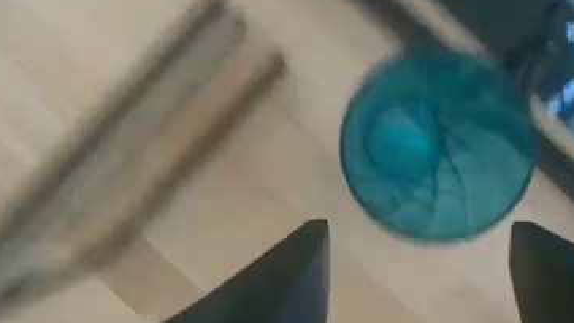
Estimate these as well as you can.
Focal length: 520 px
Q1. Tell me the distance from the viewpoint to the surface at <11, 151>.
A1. 41.8 cm

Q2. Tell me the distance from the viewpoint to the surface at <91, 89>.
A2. 41.0 cm

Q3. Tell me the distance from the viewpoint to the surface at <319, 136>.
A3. 39.7 cm

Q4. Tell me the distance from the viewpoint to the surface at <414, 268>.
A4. 39.5 cm

